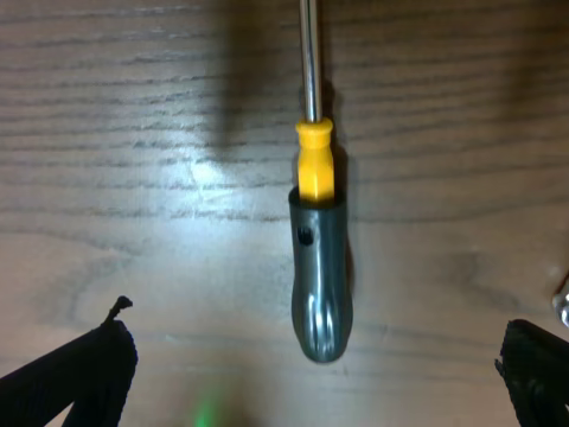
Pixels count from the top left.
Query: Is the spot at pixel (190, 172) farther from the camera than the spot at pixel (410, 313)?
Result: No.
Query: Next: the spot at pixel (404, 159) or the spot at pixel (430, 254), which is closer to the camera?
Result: spot at pixel (404, 159)
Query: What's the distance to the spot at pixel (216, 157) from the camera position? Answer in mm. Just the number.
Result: 126
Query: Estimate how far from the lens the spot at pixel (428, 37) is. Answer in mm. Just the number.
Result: 101
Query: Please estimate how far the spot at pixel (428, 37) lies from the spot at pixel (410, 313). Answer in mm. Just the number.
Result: 110
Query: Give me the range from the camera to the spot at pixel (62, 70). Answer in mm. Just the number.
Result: 114
